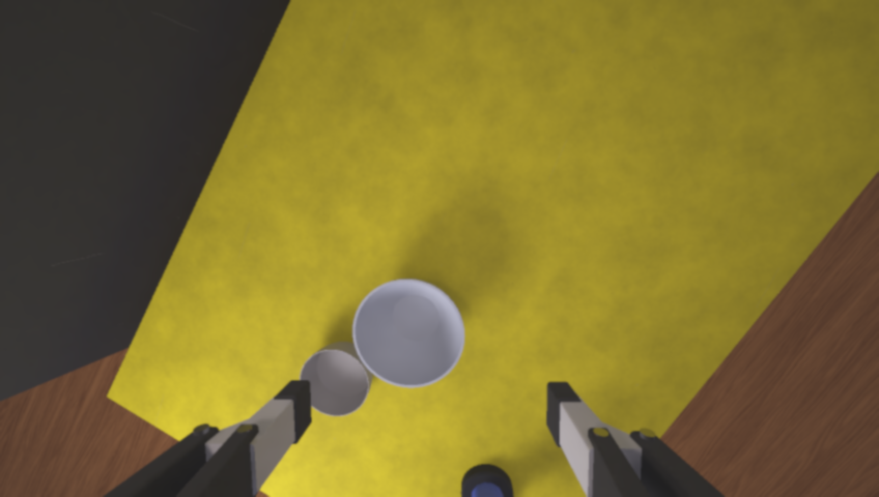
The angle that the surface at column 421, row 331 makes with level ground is 0°.
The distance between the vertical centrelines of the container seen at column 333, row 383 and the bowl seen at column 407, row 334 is 16.0 cm.
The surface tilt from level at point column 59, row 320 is 90°.
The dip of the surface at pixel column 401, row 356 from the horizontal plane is 55°.
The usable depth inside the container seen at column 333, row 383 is 4.5 cm.
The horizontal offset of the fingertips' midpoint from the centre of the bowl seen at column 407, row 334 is 11.4 cm.
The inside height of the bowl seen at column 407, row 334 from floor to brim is 7.1 cm.
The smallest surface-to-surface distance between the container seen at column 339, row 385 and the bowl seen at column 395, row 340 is 2.9 cm.
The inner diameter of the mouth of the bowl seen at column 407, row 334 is 15.5 cm.
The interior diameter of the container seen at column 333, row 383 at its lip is 11.1 cm.
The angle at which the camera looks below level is 81°.
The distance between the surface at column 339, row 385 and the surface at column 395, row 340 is 14.1 cm.
